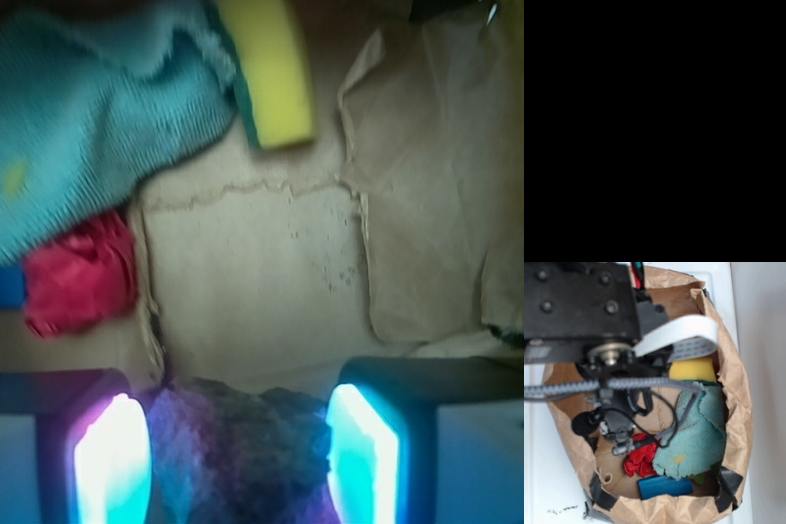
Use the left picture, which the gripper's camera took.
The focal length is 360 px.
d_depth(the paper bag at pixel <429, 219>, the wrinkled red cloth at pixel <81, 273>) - 0.048 m
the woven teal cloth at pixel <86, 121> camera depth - 0.123 m
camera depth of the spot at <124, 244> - 0.150 m
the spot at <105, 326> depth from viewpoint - 0.164 m
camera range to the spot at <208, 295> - 0.171 m
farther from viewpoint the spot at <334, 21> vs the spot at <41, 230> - the spot at <334, 21>
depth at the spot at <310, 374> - 0.172 m
